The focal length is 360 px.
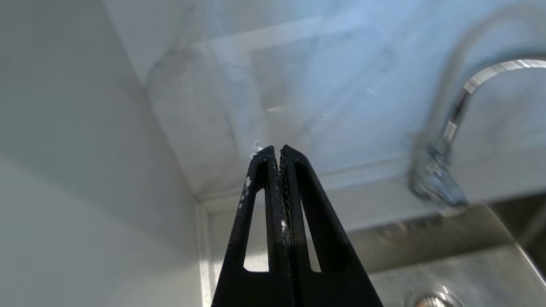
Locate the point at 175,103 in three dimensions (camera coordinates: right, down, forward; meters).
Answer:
(-0.130, -0.066, 0.473)

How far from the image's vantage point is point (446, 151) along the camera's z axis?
22.27 inches

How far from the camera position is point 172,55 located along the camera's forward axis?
42.0 cm

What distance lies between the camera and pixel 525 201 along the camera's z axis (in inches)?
26.79

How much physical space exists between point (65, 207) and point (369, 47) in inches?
15.37

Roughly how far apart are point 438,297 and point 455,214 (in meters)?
0.21

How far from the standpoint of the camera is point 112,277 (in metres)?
0.29

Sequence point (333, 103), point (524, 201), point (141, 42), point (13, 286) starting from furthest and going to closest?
point (524, 201) > point (333, 103) > point (141, 42) > point (13, 286)

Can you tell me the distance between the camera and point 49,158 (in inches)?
9.34

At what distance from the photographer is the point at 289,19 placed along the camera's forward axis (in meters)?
0.42

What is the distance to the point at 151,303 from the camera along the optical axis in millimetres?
363

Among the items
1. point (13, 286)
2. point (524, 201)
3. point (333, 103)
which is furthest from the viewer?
point (524, 201)

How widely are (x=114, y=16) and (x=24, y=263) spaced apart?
27.5cm

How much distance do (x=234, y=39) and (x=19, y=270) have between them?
320 mm

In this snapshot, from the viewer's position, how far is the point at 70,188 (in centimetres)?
25.7

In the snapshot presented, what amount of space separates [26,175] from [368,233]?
1.912 ft

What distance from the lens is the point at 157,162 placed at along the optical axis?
1.524 feet

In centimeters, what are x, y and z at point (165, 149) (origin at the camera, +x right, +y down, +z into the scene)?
(-15.3, -0.6, 50.0)

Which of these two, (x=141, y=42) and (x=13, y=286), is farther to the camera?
(x=141, y=42)

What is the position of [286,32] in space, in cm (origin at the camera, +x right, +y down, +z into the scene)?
(1.4, -14.0, 42.8)

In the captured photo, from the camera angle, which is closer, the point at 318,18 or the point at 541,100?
the point at 318,18

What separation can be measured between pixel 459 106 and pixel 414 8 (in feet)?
0.47

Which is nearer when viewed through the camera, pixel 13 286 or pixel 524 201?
pixel 13 286
